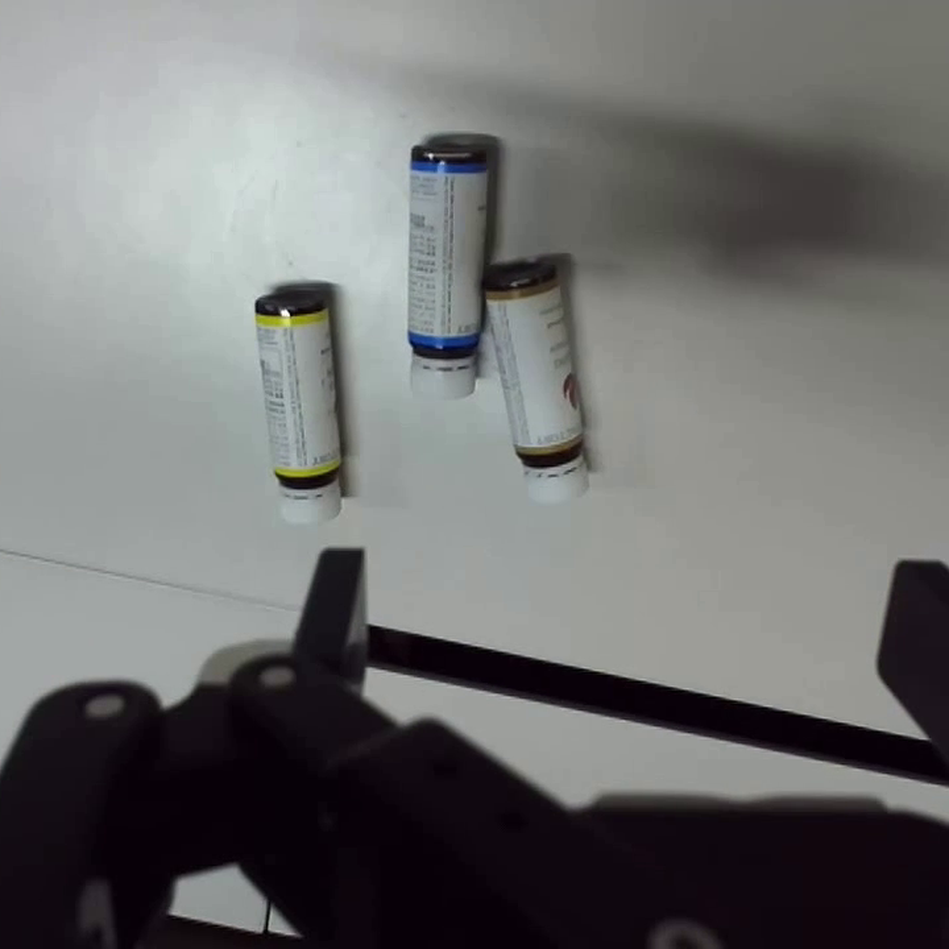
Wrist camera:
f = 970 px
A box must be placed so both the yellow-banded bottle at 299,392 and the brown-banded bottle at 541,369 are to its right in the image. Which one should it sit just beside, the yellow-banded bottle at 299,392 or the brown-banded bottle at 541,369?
The yellow-banded bottle
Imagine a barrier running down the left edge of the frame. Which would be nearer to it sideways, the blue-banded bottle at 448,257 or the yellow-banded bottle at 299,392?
The yellow-banded bottle
